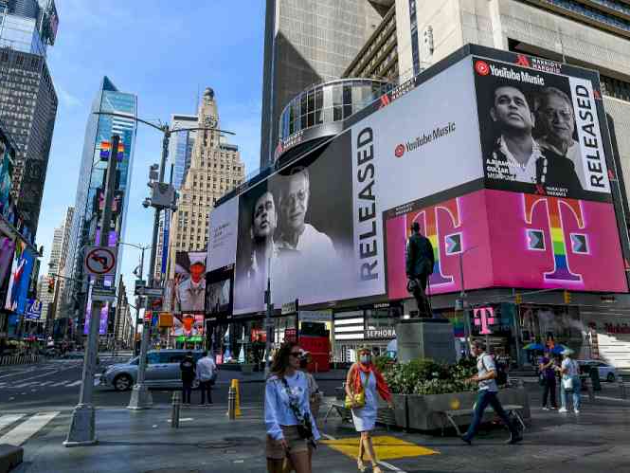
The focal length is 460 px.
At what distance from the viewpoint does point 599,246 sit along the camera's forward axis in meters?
42.8

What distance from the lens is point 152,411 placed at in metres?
15.4

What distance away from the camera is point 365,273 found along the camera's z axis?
51147mm

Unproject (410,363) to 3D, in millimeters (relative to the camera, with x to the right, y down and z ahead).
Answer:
(2473, 3278, 11896)

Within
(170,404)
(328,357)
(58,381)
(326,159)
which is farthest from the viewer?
(326,159)

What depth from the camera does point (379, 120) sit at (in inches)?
2065

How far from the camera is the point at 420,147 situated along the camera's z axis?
46.7m

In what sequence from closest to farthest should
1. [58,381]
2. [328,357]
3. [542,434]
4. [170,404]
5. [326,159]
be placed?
[542,434], [170,404], [58,381], [328,357], [326,159]

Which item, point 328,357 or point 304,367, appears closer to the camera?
point 304,367

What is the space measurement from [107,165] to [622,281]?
45967 mm

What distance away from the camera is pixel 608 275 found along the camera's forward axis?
42.4 m

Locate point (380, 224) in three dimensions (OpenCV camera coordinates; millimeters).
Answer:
(7088, -1331, 49918)

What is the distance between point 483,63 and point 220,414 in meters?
41.6

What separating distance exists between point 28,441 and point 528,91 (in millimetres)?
48131

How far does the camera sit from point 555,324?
42959 millimetres

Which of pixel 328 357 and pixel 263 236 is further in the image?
pixel 263 236

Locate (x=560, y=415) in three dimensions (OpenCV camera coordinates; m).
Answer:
(7.30, 5.33, 13.68)

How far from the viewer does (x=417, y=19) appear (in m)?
68.3

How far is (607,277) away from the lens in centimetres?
4233

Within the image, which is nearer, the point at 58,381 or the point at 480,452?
the point at 480,452

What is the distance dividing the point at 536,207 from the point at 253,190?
1840 inches

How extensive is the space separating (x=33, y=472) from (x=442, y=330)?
1035cm

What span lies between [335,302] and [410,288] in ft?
134
